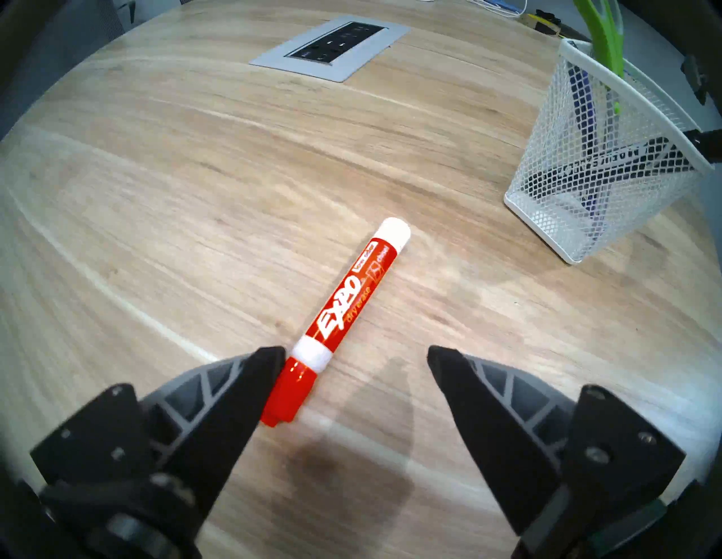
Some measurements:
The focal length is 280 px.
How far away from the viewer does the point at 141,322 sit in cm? 13.3 centimeters.
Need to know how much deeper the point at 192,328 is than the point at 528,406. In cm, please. 6.5 centimeters.
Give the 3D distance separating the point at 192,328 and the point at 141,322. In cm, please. 3.1 centimeters.
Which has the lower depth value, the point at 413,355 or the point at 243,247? The point at 413,355.
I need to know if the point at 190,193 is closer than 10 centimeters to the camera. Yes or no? No.
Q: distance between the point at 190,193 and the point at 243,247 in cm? 6.4 centimeters.
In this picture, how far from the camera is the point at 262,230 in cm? 16.6 centimeters.
